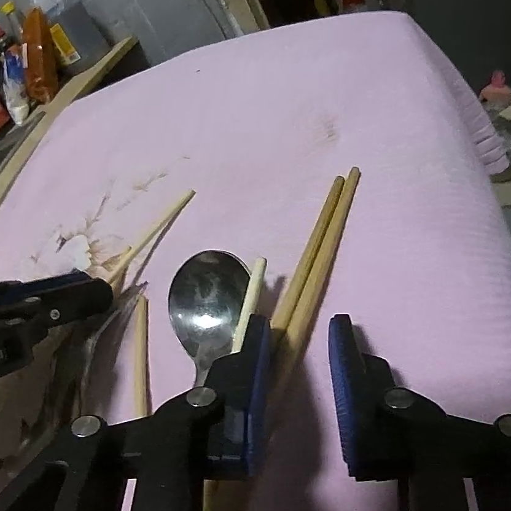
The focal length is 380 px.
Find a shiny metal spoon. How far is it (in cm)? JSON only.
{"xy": [207, 291], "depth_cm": 14.7}
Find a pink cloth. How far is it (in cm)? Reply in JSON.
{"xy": [252, 122], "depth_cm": 24.9}
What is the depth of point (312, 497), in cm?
9.9
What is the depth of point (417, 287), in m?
0.134
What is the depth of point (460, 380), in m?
0.107
